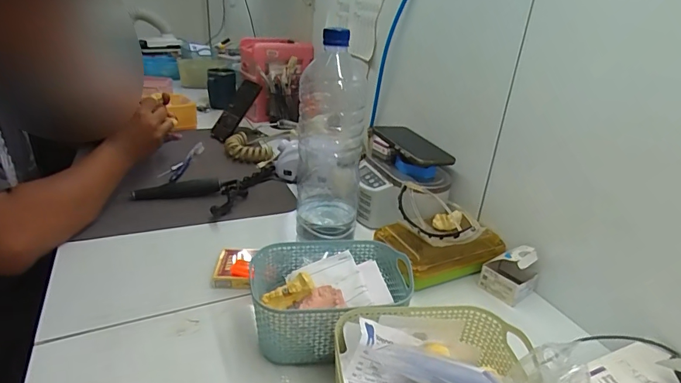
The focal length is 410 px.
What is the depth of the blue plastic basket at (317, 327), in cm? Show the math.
Edges: (250, 290), (413, 290)
True size: about 18.6 cm
Size in the image = 413 - 250 = 163 px
Depth = focal length * true size / size in the image = 410 * 18.6 / 163 = 46.8 cm
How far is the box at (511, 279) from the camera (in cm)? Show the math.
Edges: (512, 248), (512, 306)
True size: about 7.8 cm
Size in the image = 306 - 248 = 58 px
Depth = focal length * true size / size in the image = 410 * 7.8 / 58 = 55.1 cm
